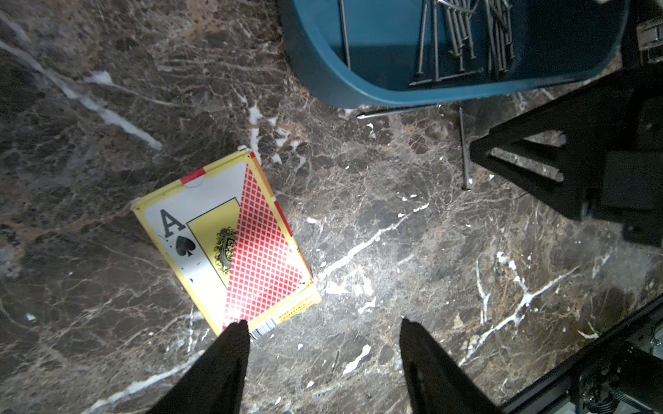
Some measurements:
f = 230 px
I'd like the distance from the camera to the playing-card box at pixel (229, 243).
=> 13.6 cm
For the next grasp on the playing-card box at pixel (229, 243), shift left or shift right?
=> left
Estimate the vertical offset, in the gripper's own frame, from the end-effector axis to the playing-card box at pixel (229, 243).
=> 0.6 cm up
